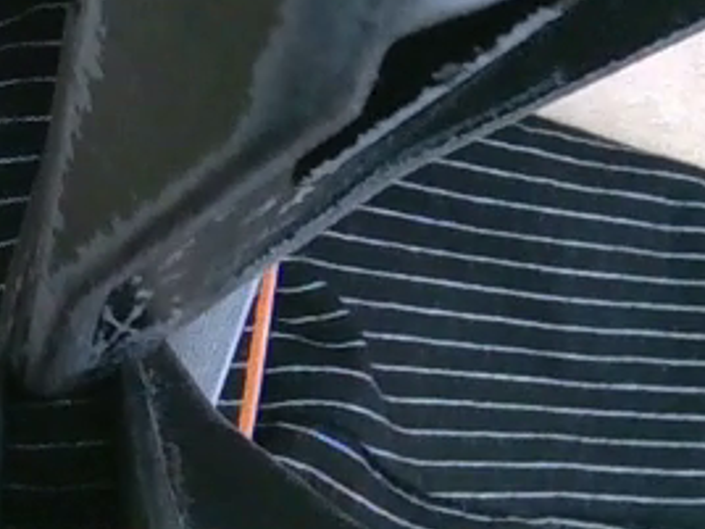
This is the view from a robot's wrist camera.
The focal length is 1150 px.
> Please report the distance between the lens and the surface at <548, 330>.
0.219 meters
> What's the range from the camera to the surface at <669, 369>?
0.238 meters
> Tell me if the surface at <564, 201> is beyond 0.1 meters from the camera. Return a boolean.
true
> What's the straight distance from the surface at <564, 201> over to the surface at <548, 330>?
0.024 meters
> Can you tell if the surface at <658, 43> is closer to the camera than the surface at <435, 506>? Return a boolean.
true
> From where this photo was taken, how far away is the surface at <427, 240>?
0.202 meters
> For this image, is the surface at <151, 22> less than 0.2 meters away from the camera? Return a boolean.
true
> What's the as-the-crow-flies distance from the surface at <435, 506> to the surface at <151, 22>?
0.150 meters
